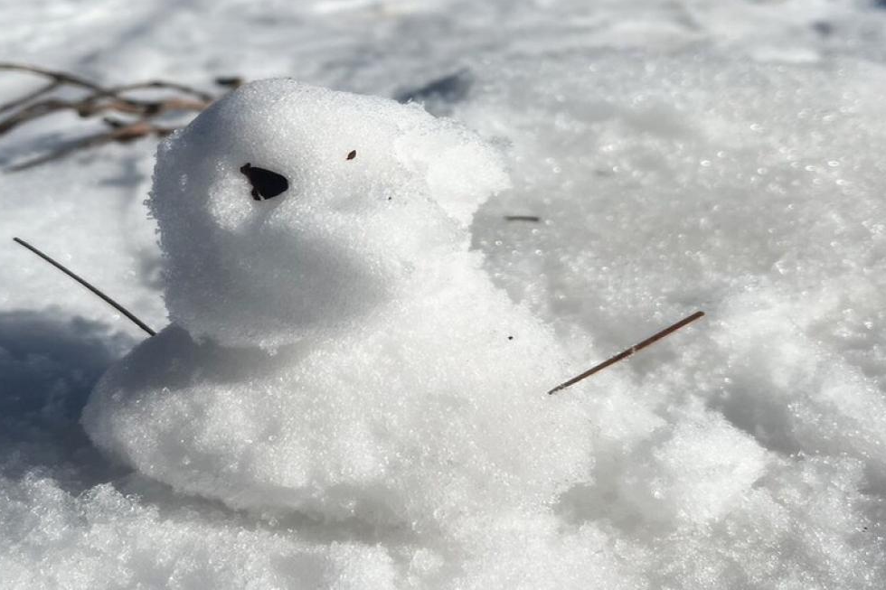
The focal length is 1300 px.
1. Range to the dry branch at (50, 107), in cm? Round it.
Approximately 76cm.
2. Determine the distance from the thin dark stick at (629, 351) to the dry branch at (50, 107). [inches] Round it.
Approximately 17in.
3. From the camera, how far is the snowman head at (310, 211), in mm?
Approximately 392mm.
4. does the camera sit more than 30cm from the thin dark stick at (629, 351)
Yes.
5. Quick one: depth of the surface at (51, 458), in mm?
Approximately 441mm.
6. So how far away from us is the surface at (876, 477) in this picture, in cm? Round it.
Approximately 43cm.
